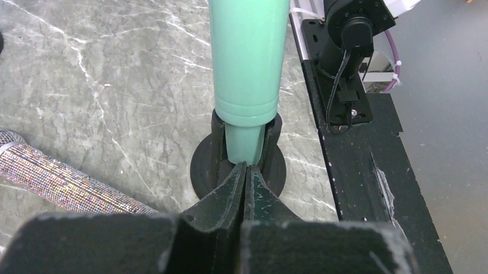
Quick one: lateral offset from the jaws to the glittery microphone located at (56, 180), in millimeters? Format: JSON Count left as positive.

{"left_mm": 193}

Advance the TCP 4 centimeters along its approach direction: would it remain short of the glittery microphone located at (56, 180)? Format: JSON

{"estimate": true}

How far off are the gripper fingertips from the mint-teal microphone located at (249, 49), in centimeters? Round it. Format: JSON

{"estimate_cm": 7}

